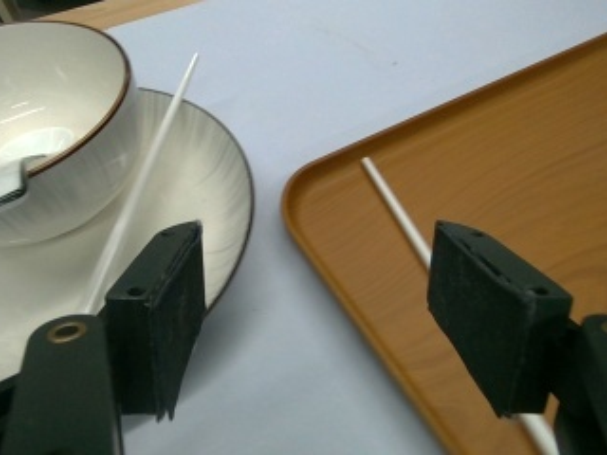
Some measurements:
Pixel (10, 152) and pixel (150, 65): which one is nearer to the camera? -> Pixel (10, 152), I think.
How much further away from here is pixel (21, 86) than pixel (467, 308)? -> By about 0.106 m.
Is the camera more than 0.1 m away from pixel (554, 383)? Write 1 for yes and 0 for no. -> 0
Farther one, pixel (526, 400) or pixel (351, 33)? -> The more distant is pixel (351, 33).
